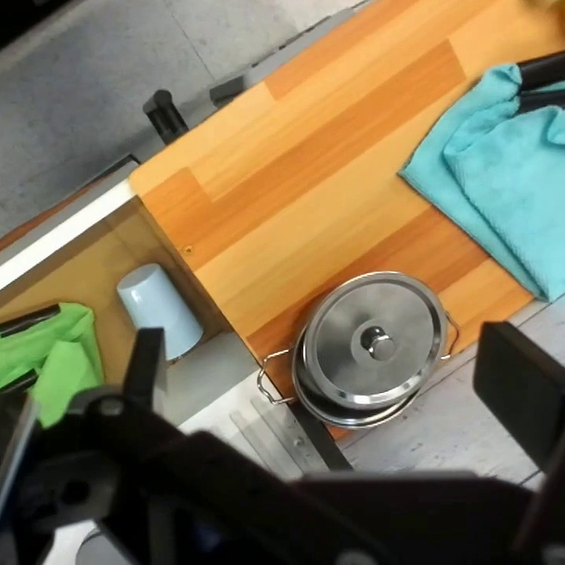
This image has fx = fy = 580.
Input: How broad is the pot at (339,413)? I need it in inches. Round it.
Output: I'd estimate 4 inches.
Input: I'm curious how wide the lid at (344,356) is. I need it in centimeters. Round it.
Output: My estimate is 10 centimeters.
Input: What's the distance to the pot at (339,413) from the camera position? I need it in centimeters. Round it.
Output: Its depth is about 39 centimeters.
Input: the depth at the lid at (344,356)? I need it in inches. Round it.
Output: The camera is 15 inches from the lid at (344,356).
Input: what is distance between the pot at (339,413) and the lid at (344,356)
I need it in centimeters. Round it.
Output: ~4 centimeters
